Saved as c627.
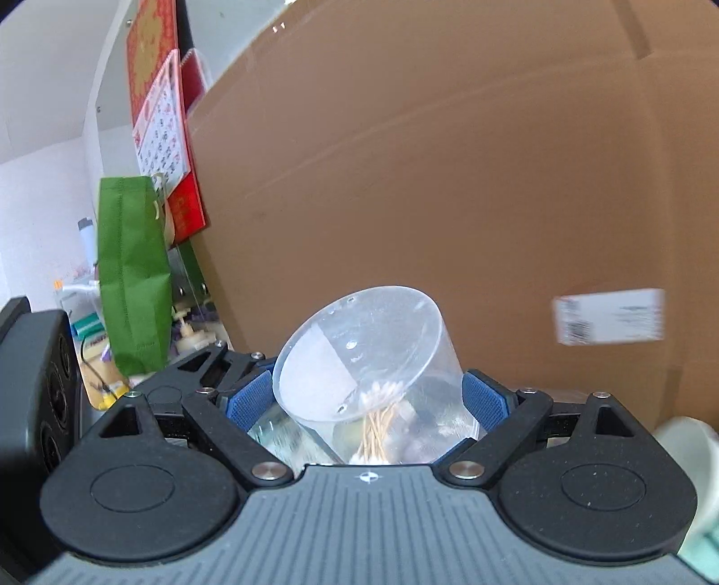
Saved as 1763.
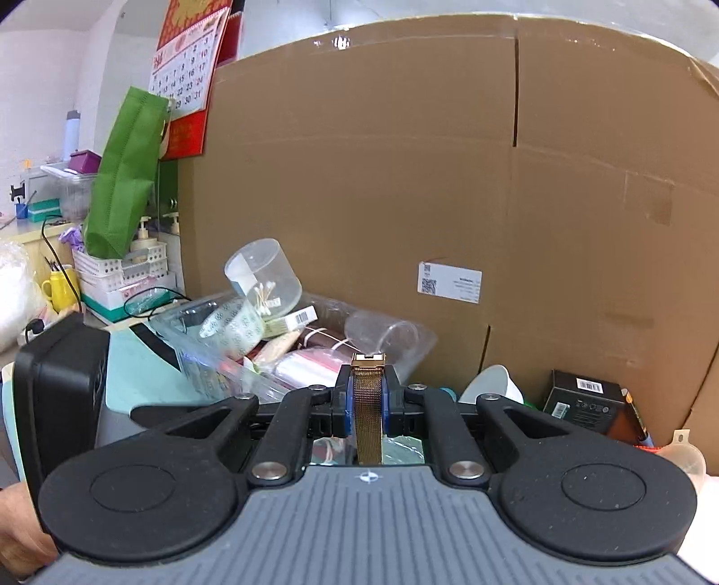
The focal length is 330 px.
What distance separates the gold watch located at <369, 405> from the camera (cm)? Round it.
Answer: Approximately 12 cm.
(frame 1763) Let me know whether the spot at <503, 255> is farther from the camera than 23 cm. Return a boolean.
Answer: true
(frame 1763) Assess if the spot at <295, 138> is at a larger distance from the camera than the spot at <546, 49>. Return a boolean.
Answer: true
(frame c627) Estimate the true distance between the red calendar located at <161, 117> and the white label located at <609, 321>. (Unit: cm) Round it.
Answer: They're about 68 cm apart.
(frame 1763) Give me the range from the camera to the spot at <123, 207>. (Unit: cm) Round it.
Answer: Roughly 54 cm.
